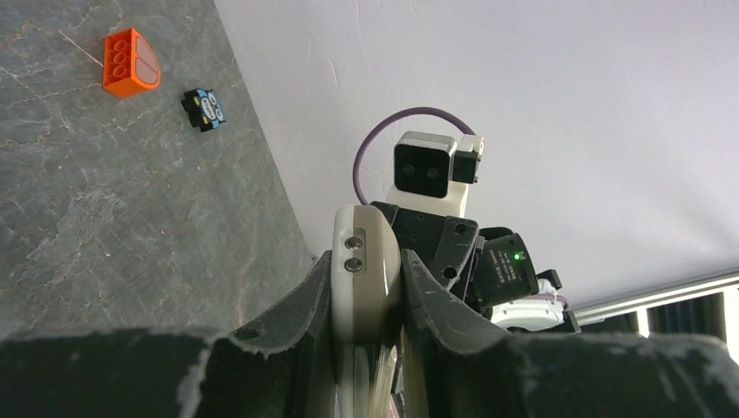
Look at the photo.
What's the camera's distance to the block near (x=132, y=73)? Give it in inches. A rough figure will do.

14 inches

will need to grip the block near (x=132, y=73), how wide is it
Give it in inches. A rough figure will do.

2 inches

